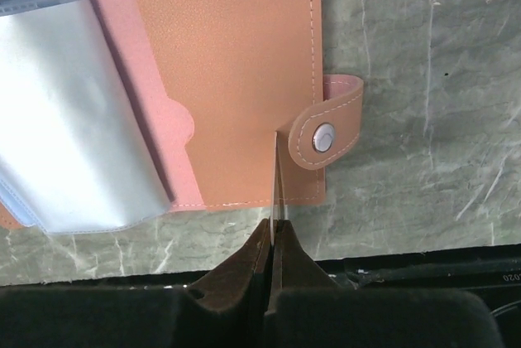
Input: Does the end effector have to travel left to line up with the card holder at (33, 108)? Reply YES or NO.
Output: YES
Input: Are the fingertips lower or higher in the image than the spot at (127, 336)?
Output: higher
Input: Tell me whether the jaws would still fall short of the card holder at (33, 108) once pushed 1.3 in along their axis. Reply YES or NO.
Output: NO
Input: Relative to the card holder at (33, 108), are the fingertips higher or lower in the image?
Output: lower
